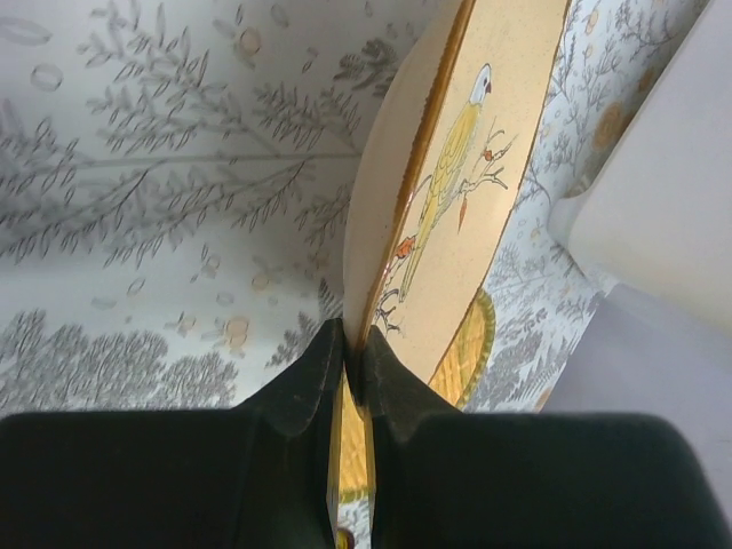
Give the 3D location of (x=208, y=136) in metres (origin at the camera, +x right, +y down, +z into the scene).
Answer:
(-0.052, -0.050, 0.157)

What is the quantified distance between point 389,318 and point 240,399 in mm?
103

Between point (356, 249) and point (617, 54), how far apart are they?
0.300 m

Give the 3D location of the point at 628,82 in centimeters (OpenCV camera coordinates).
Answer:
(21.1, -15.2, 34.5)

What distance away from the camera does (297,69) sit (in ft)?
0.545

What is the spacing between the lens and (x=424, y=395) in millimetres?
86

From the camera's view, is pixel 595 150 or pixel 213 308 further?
pixel 595 150

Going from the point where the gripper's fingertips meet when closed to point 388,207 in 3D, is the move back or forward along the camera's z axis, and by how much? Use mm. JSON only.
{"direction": "back", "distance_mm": 24}

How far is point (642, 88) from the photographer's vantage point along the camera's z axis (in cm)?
36.6

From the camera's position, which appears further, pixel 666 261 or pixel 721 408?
pixel 721 408

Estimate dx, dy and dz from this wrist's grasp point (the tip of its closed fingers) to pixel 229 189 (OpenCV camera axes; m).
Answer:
(-0.047, -0.052, 0.022)

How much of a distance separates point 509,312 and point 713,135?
196 mm

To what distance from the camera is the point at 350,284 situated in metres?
0.132

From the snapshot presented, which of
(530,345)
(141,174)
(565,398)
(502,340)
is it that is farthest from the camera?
(565,398)

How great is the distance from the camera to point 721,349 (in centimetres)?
31.0

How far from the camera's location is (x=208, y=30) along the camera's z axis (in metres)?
0.140

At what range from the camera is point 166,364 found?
0.190 metres

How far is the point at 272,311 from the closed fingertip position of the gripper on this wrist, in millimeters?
77

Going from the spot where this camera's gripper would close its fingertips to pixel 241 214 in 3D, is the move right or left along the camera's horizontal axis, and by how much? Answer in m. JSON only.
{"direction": "left", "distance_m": 0.045}

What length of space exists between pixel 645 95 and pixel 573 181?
0.103 meters

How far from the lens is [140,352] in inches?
7.05

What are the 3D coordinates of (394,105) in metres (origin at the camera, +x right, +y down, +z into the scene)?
(0.011, -0.050, 0.129)

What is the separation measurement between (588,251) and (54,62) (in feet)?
1.141

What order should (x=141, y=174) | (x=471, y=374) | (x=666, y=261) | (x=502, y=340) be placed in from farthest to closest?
(x=502, y=340) → (x=471, y=374) → (x=666, y=261) → (x=141, y=174)

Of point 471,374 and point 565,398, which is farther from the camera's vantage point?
point 565,398

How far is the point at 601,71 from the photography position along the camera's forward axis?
311 millimetres

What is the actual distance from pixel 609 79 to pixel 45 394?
388mm
